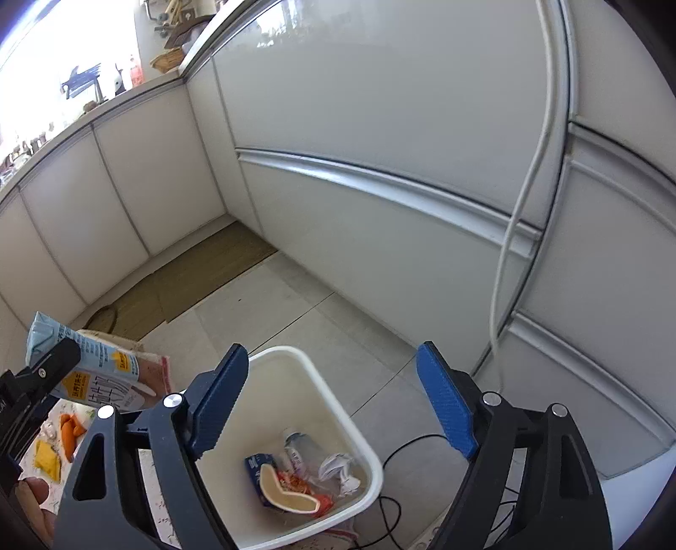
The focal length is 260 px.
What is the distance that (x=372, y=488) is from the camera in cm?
18.3

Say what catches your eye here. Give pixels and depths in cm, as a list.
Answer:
- white bin (363, 448): 21.4 cm
- red noodle cup (292, 490): 32.4 cm

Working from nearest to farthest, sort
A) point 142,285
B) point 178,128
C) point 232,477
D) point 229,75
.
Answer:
1. point 232,477
2. point 229,75
3. point 178,128
4. point 142,285

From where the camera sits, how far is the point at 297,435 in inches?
16.77

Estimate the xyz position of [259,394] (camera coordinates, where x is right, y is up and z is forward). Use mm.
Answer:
(-107, -167, 343)

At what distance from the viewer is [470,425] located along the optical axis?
6.2 cm

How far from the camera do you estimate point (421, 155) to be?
251 mm

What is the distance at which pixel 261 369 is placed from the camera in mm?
321

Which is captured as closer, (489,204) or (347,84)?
(489,204)

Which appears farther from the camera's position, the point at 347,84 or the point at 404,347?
the point at 404,347

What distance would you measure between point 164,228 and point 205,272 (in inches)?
11.40

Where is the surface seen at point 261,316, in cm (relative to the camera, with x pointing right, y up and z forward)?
(-20.3, -10.5, 72.2)

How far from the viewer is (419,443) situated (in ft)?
1.377

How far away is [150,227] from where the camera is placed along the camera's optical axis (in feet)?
2.834

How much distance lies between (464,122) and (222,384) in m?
0.268

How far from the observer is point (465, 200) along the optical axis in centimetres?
24.1

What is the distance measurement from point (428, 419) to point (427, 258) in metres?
0.339

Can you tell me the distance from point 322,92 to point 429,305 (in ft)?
1.156
